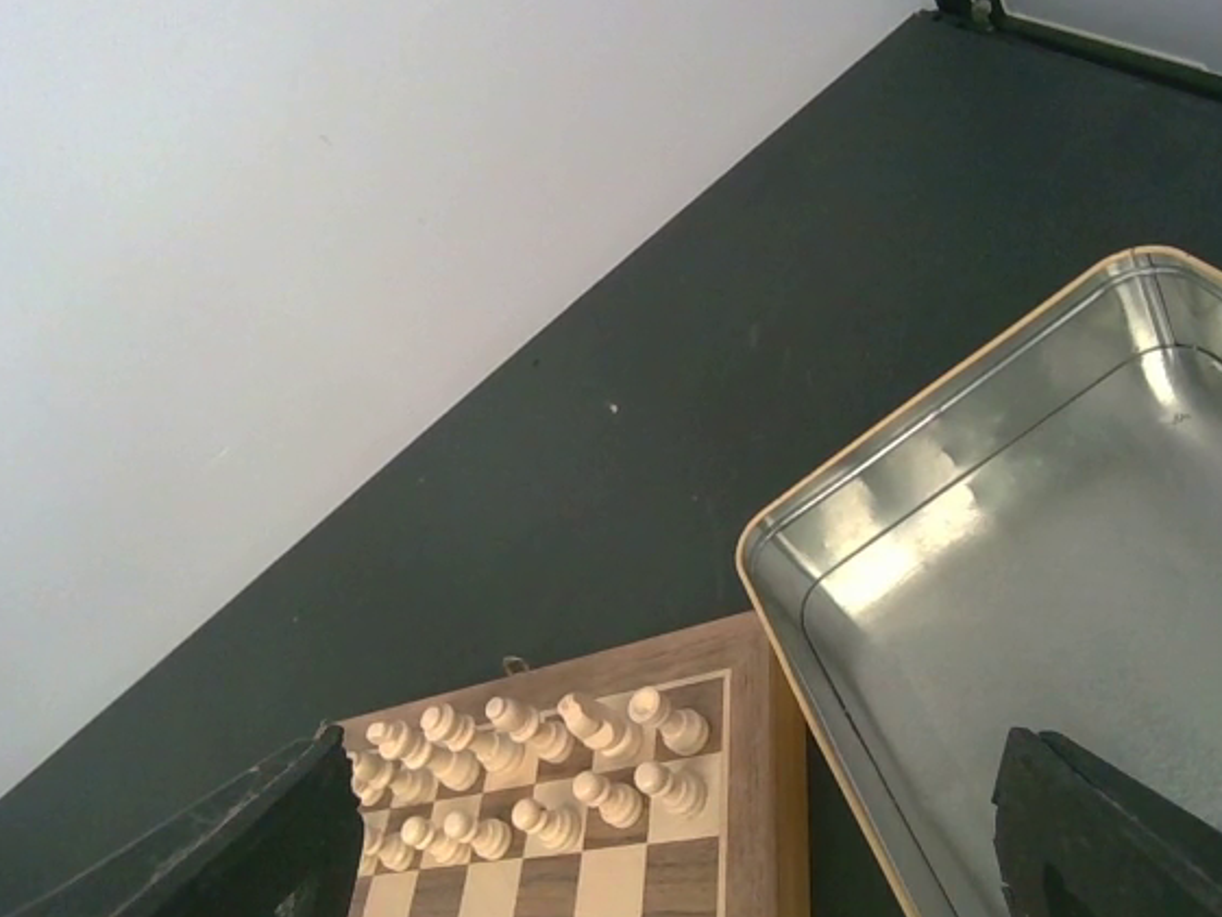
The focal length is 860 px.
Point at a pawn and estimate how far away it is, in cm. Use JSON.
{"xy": [676, 789], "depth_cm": 30.4}
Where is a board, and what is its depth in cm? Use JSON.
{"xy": [671, 909], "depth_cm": 28.7}
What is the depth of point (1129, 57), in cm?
43.3
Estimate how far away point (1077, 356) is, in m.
0.311
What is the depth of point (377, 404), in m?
0.670
